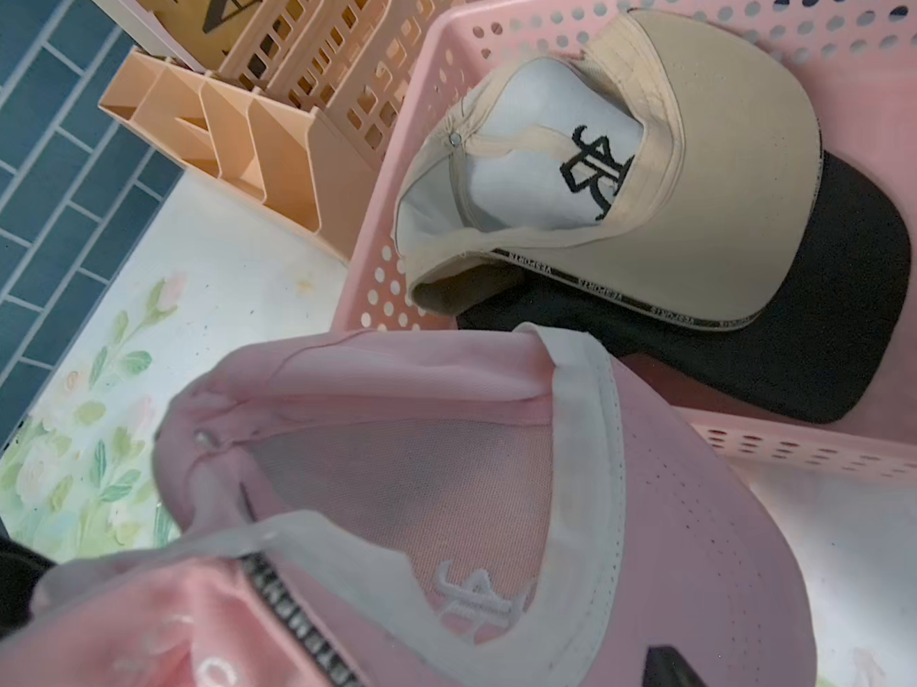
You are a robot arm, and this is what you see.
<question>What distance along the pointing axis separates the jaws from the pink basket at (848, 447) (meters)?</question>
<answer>0.097 m.</answer>
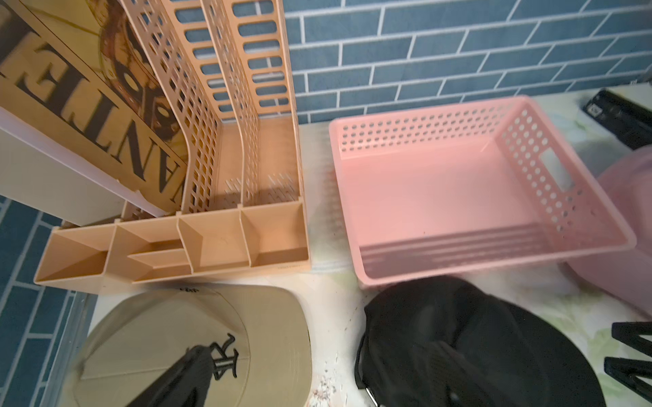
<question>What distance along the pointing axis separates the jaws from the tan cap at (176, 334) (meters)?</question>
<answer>0.095 m.</answer>
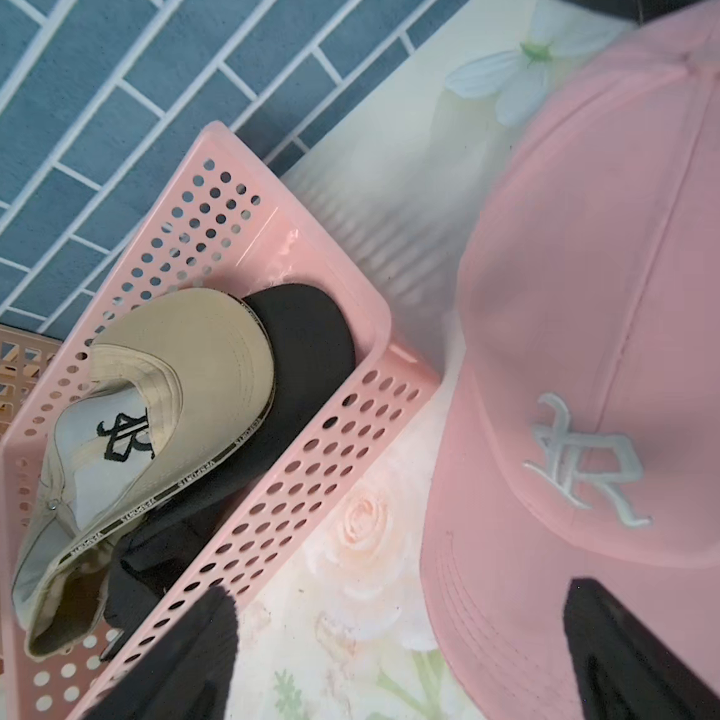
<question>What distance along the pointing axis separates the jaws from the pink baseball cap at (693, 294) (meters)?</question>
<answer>0.041 m.</answer>
